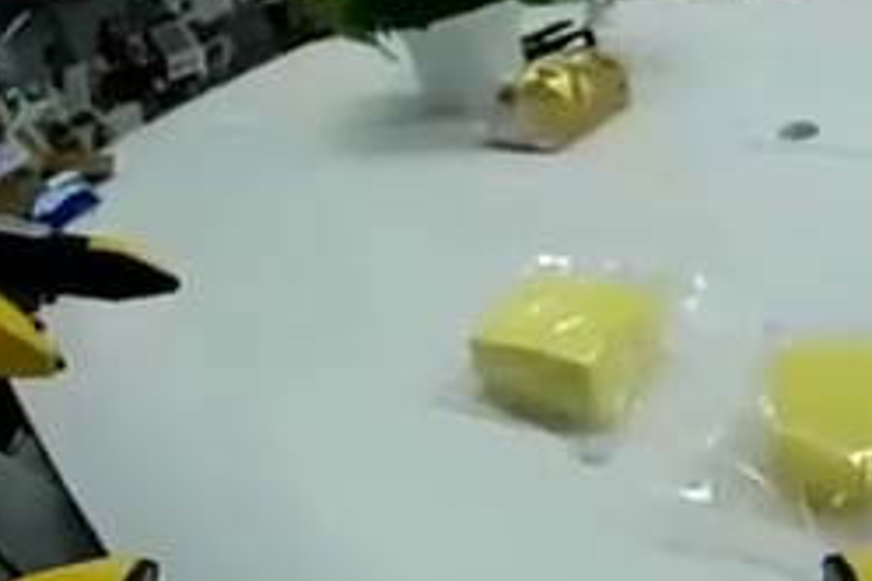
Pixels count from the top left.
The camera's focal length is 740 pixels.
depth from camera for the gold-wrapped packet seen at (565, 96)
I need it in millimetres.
Its depth is about 727 mm.
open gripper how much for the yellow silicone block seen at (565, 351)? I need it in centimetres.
About 10.1 cm.
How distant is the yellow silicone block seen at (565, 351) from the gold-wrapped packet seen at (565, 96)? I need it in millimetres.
About 414 mm, straight-line.
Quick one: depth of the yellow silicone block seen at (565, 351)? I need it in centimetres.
Approximately 36.8 cm.
